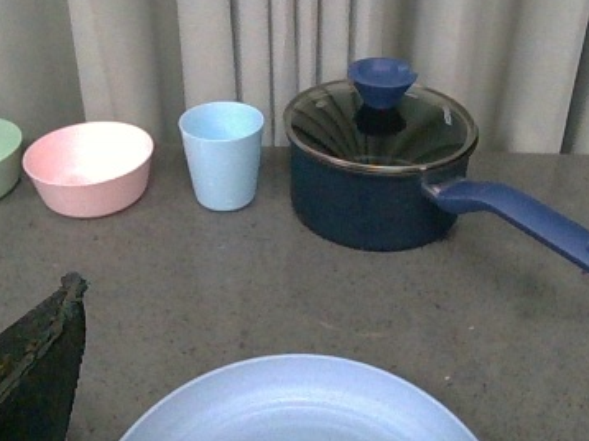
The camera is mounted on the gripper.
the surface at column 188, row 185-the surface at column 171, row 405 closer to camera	The surface at column 171, row 405.
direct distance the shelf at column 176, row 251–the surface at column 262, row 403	No shelf in view.
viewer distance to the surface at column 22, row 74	68.6 centimetres.
